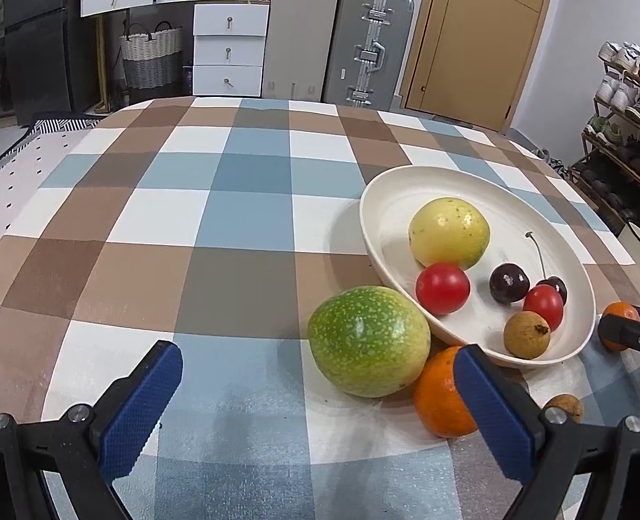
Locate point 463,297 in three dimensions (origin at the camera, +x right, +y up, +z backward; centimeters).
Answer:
(8.1, -2.1, -17.1)

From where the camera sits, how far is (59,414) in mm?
106

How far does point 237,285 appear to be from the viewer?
0.18 meters

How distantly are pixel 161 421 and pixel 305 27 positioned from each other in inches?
61.02

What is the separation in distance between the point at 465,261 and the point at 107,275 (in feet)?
0.72

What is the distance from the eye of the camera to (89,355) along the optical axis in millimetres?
132

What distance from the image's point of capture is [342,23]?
118.5 cm

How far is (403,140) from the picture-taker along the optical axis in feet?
1.24

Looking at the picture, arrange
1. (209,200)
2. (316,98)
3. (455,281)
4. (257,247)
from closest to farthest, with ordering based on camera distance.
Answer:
(455,281) → (257,247) → (209,200) → (316,98)

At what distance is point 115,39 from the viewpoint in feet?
4.11

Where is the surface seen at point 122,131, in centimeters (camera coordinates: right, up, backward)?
(-22.9, 14.7, -30.6)

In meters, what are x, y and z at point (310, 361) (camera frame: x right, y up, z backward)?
(-0.005, -0.050, -0.156)

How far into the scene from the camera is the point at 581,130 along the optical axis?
1.40 metres

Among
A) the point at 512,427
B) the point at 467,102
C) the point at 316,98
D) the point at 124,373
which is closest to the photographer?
the point at 512,427

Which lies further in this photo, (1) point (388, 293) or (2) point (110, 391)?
(1) point (388, 293)

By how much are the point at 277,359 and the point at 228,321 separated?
3.3cm

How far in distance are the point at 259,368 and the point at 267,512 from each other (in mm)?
70

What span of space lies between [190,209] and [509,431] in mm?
230

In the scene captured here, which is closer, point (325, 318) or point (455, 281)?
point (325, 318)

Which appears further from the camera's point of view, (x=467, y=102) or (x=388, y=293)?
(x=467, y=102)

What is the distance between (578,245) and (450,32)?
2.01 m

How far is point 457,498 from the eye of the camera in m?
0.11

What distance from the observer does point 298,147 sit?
0.32m
